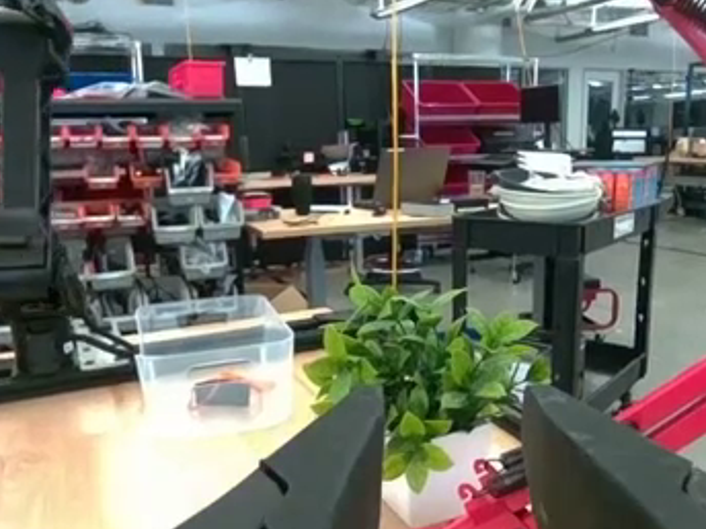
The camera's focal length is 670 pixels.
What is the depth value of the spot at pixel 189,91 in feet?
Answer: 7.9ft
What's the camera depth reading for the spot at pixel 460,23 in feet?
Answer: 16.8ft
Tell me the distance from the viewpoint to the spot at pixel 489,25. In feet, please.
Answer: 16.9ft
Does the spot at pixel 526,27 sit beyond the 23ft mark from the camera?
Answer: no
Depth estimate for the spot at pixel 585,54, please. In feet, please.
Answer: 16.8ft
